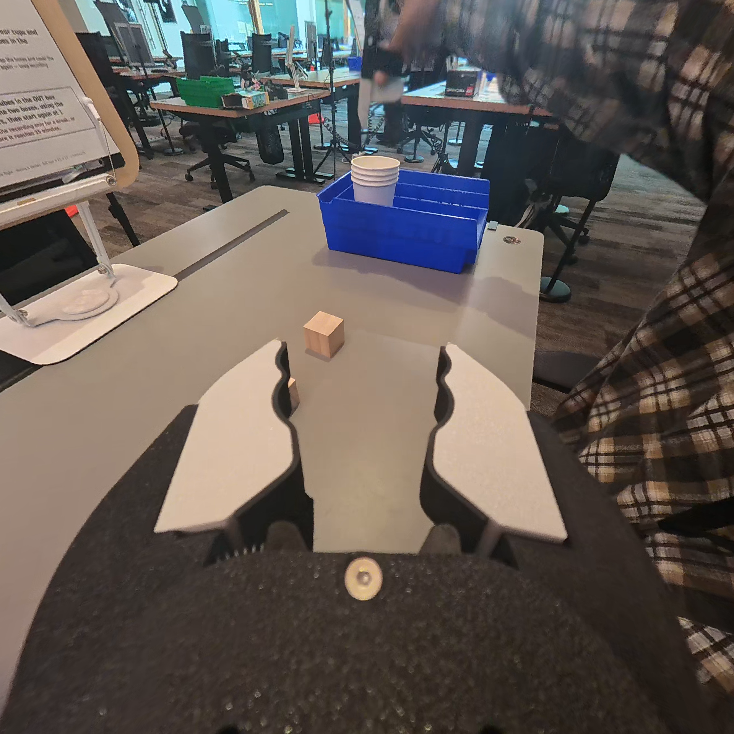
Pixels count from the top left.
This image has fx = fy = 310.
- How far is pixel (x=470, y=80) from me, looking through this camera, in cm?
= 144.7
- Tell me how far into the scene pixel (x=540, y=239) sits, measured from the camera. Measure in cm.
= 66.7
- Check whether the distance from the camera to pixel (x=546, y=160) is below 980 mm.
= No
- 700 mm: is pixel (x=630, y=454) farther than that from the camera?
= No
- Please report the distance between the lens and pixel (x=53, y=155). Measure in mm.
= 369
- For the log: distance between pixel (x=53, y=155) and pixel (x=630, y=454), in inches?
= 29.5
